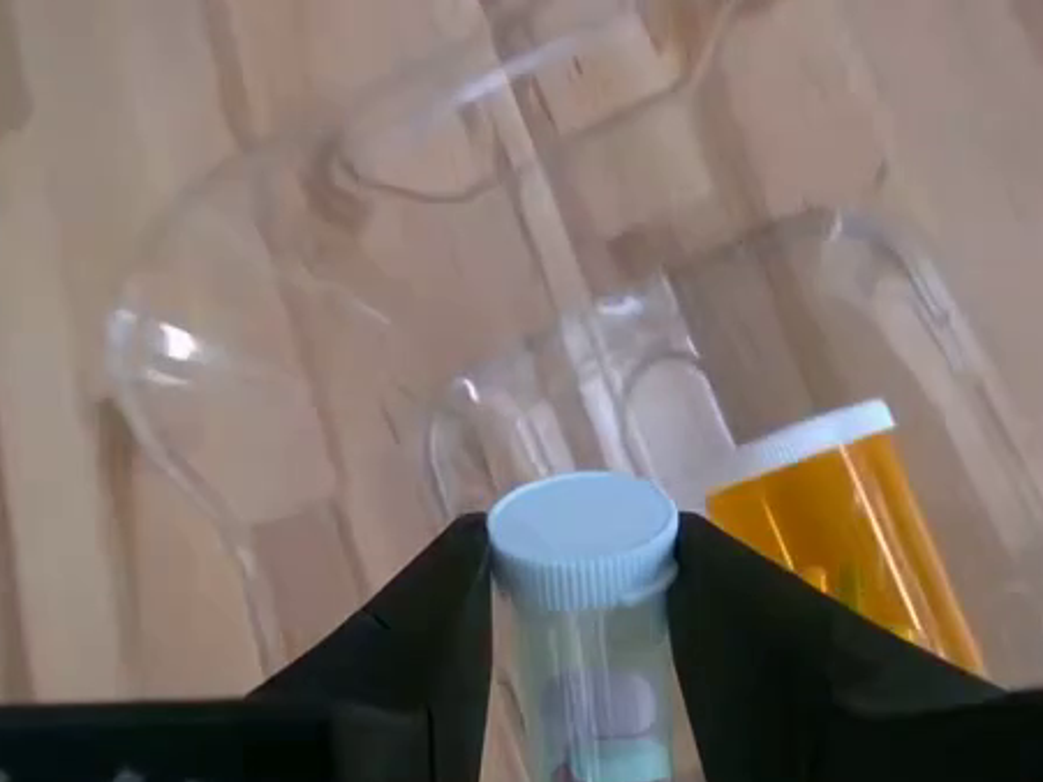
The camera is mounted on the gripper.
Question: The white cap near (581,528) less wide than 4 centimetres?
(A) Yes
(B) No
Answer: A

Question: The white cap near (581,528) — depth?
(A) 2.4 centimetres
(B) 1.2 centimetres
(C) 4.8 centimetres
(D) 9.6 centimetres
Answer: D

